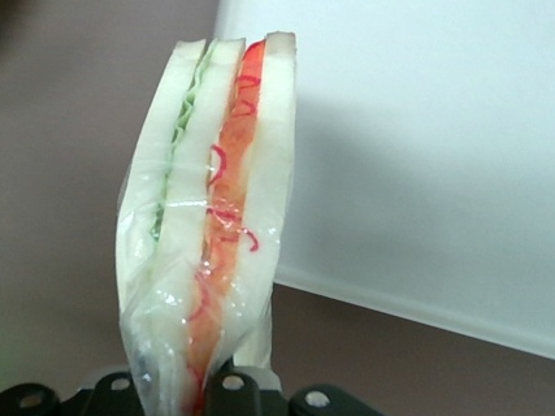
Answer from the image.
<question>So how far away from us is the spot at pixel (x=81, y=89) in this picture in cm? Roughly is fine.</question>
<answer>36 centimeters.</answer>
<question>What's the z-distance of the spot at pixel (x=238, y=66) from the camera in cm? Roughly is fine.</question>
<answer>16 centimeters.</answer>
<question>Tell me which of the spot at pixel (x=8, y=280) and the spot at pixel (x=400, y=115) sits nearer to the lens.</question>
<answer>The spot at pixel (x=400, y=115).</answer>
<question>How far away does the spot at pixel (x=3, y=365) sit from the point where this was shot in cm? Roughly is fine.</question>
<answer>47 centimeters.</answer>
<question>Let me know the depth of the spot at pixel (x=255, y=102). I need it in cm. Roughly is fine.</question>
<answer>15 centimeters.</answer>
